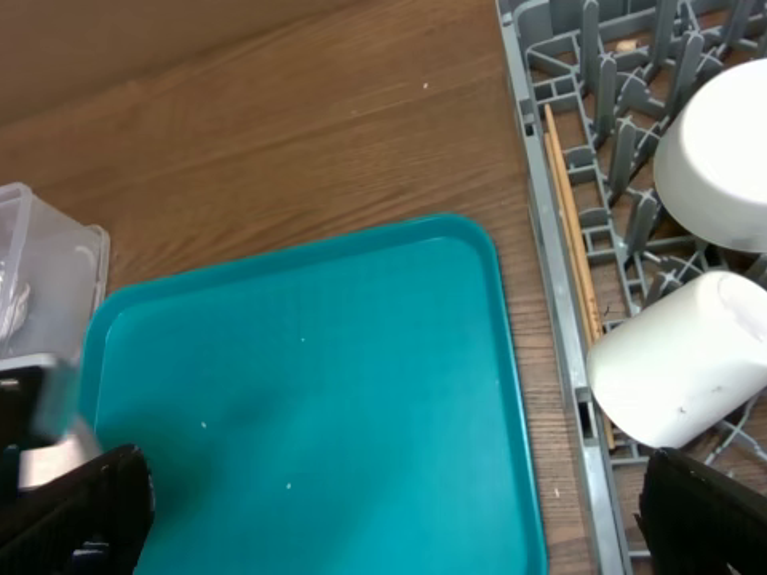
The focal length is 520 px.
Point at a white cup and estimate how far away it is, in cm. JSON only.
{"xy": [692, 356], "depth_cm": 25.0}
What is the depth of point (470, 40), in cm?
50.0
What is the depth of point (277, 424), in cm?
42.6
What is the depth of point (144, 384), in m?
0.484
